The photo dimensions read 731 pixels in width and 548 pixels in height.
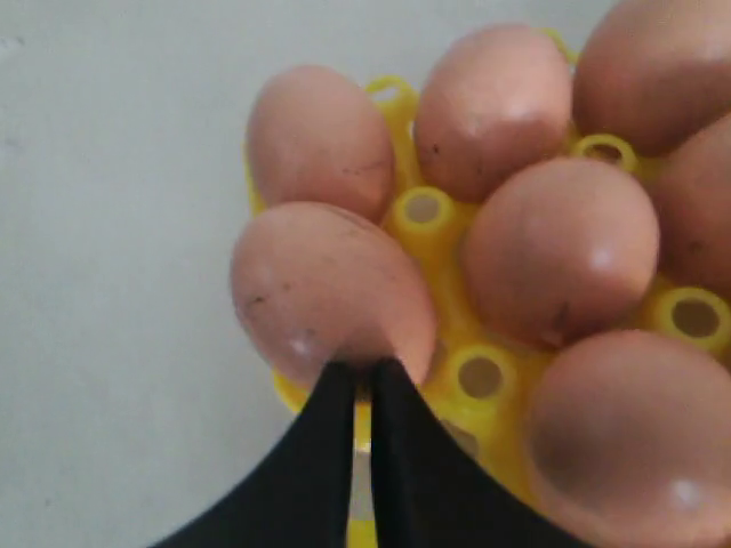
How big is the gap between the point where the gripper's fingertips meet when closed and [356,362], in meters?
0.008

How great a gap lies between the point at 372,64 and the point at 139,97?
4.40 inches

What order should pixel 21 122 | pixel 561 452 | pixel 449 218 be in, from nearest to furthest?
pixel 561 452
pixel 449 218
pixel 21 122

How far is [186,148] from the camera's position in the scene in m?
0.247

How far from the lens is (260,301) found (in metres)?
0.126

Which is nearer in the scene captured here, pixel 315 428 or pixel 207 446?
pixel 315 428

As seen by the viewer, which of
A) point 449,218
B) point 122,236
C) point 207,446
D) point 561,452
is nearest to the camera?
point 561,452

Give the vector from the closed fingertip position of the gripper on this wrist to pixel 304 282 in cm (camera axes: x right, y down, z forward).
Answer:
(-1.2, -2.5, 0.2)

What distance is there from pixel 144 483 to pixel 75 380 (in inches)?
1.89

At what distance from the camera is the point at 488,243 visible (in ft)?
0.439

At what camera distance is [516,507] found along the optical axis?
6.8 centimetres

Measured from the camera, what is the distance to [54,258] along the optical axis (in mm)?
230

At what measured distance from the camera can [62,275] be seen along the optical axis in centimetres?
22.5

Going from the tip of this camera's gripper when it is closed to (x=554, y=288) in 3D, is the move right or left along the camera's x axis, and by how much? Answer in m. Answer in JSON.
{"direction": "right", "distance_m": 0.042}

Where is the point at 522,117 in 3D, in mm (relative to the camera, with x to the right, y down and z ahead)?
(40, -34, 144)

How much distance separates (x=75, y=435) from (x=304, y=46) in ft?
0.615

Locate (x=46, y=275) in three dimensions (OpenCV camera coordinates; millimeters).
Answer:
(-126, 10, 226)

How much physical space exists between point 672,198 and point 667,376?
0.049 m

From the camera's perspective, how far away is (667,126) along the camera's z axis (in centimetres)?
14.8

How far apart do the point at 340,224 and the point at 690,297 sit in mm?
80

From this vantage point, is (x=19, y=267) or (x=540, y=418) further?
(x=19, y=267)

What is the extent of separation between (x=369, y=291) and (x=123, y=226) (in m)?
0.149

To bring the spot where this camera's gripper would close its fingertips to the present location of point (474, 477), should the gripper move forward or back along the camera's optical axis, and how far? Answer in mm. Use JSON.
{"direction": "back", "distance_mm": 45}

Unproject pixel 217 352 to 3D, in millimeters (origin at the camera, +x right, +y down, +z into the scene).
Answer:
(-51, 36, 197)

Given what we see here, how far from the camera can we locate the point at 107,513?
17.7 cm

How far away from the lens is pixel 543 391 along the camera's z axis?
0.119 metres

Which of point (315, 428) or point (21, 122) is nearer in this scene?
point (315, 428)
